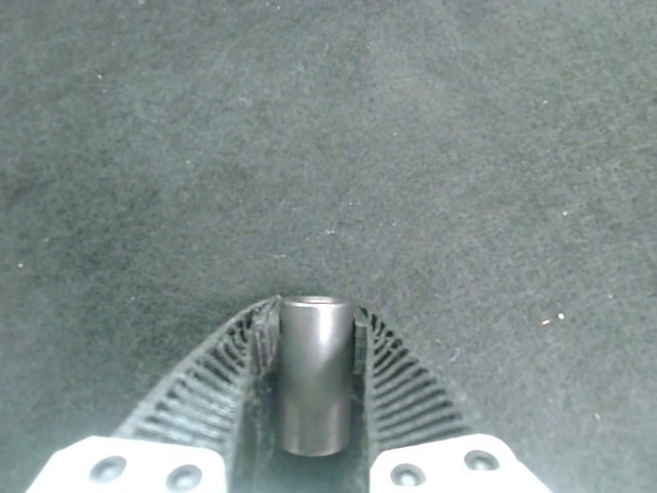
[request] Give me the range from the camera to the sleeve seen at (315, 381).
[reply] 109 mm.
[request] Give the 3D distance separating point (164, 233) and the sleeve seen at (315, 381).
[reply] Just about 65 mm.
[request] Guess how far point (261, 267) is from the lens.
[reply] Its depth is about 133 mm.
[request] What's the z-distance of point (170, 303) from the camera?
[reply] Maybe 134 mm.
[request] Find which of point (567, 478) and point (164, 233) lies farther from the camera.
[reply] Point (164, 233).
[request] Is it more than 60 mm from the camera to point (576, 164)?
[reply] yes
